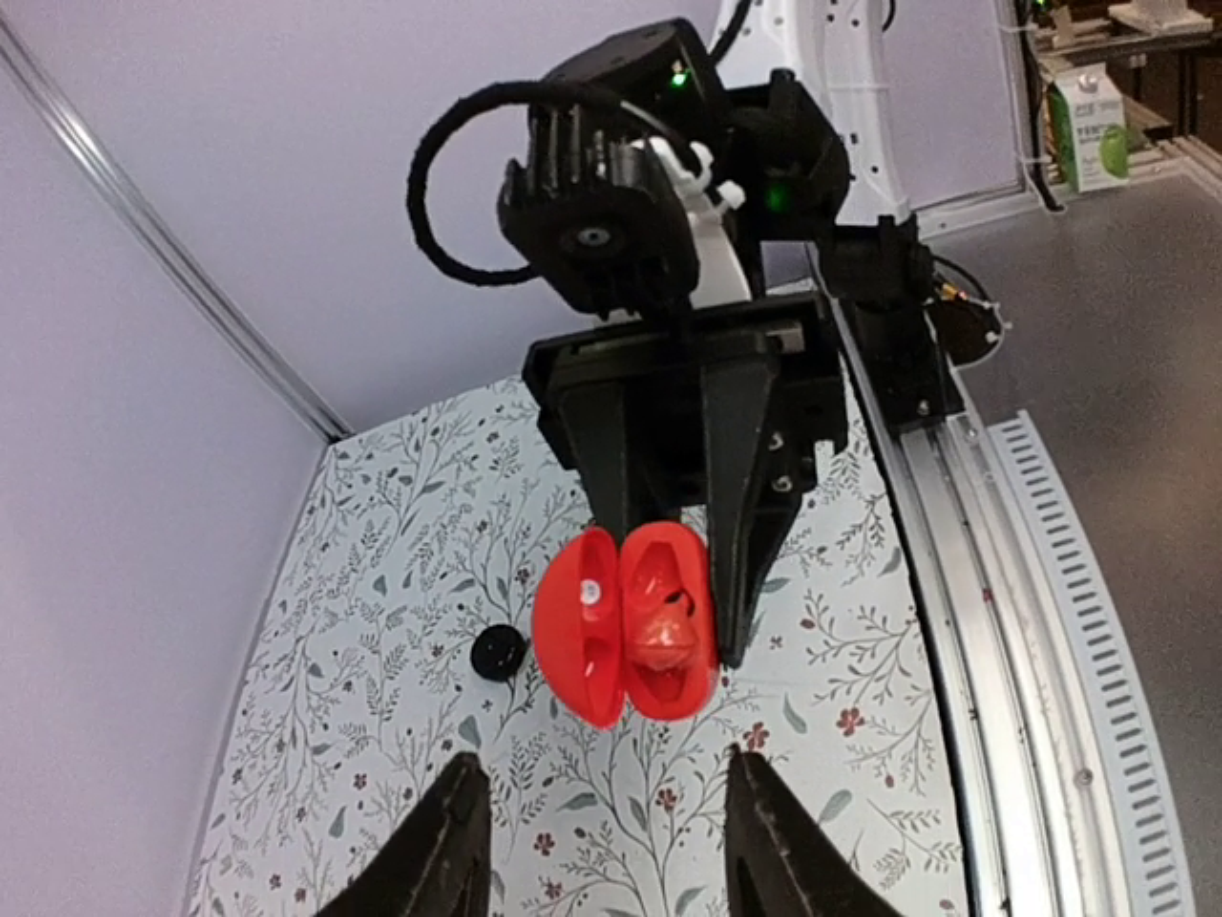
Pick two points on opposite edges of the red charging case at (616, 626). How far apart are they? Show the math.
Physical span ≈ 4.2 cm
Opposite edges: (533, 635), (711, 616)
Span in the image = sqrt((711 - 533)^2 + (635 - 616)^2) = 179 px
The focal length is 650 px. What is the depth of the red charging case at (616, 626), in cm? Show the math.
Depth = focal length * physical span / span in the image = 650 * 4.2 / 179 = 15.3 cm
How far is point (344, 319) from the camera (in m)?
0.820
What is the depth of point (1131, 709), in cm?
28.4
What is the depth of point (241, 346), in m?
0.821
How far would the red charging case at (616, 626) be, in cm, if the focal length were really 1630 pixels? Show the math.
Depth = focal length * physical span / span in the image = 1630 * 4.2 / 179 = 38.2 cm
